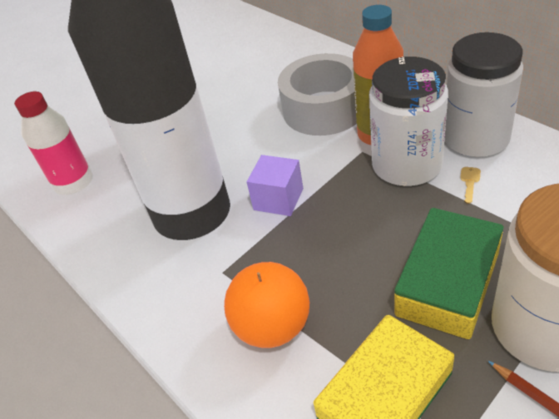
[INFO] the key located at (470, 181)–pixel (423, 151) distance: 70 millimeters.
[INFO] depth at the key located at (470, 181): 619 millimeters.
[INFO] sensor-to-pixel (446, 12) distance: 1064 millimeters.
